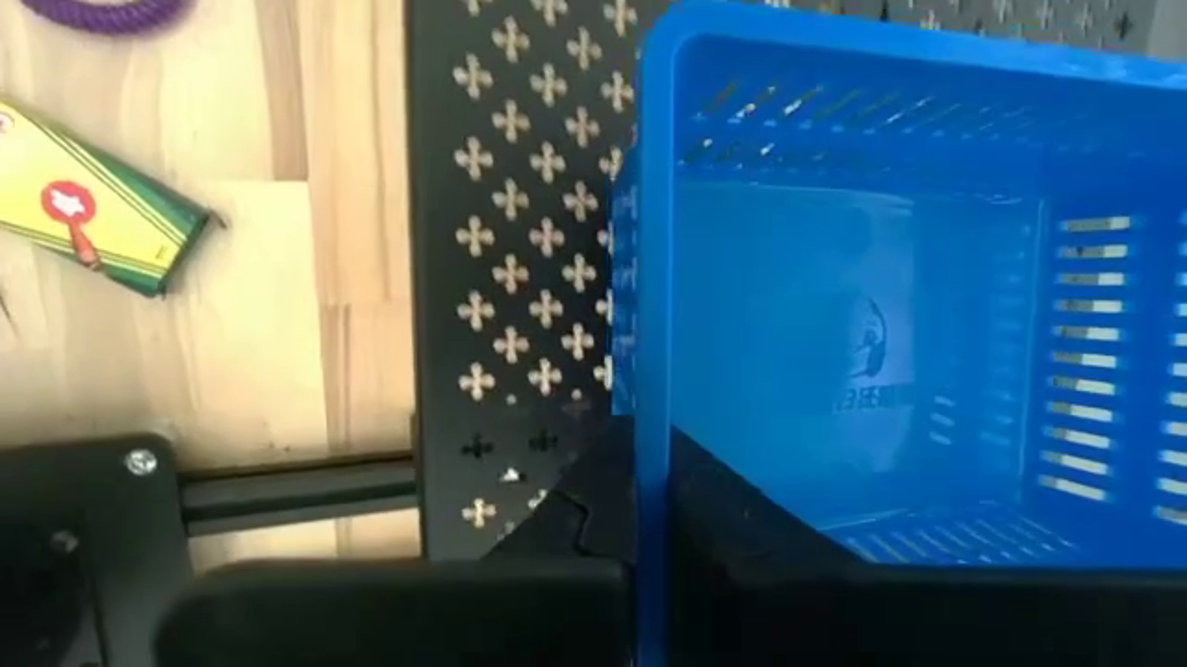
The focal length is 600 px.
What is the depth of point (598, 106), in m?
0.128
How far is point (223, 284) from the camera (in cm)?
23.2
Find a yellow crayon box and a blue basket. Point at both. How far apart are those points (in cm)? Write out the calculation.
Yellow crayon box: pixel (84, 204), depth ≈ 20.3 cm
Blue basket: pixel (900, 232), depth ≈ 18.4 cm
Offset across the image ≈ 26.9 cm
Depth offset = 20.3 - 18.4 = 1.9 cm
Distance = sqrt(offset across the image^2 + depth offset^2) = sqrt(26.9^2 + 1.9^2) = 27.0 cm
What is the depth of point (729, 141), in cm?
13.5
